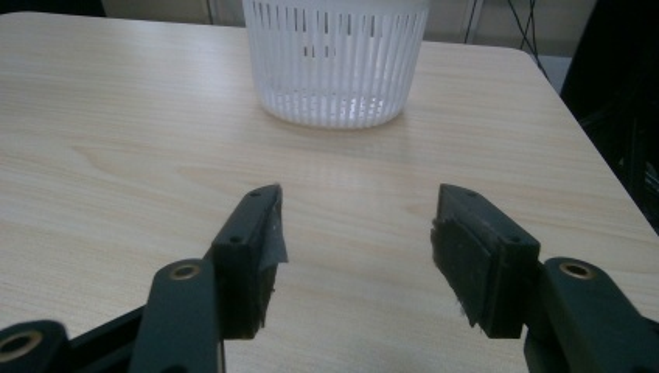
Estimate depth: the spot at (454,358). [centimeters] 12.8 centimeters
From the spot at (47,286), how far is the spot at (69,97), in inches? 8.8 inches
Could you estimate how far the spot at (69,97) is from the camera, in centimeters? 30.0 centimeters
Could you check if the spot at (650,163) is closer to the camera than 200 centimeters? Yes
